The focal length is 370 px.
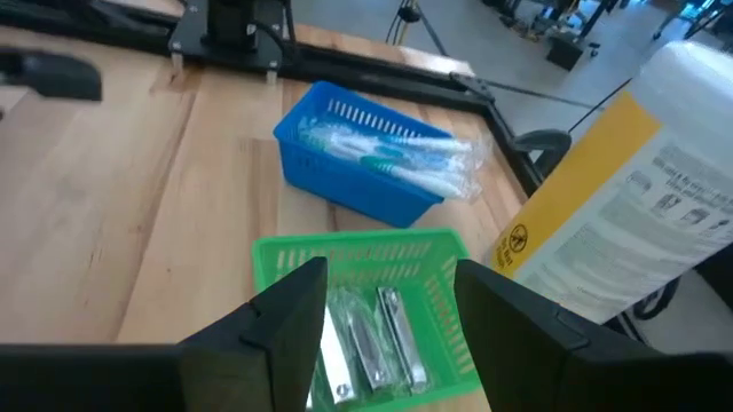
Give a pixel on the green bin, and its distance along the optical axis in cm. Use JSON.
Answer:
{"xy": [367, 258], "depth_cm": 26.8}

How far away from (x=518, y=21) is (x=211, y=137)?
4.424 meters

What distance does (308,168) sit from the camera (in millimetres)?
322

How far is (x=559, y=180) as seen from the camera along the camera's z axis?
269 millimetres

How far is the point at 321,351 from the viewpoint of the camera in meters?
0.245

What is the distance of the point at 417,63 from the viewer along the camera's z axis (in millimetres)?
597

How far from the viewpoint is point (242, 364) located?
0.049m

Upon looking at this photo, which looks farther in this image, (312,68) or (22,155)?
(312,68)

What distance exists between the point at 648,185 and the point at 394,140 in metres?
0.208

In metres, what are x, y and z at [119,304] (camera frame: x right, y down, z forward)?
(-0.156, 0.062, 0.235)

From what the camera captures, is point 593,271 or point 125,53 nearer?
point 593,271

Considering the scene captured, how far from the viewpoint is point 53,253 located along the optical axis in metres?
0.244

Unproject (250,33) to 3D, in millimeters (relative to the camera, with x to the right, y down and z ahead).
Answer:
(-134, -207, 438)

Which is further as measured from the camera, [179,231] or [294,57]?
[294,57]

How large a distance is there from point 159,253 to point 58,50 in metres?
0.289

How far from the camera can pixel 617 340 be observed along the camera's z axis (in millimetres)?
61

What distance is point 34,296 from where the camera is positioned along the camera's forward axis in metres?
0.224

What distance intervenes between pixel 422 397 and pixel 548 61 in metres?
4.129
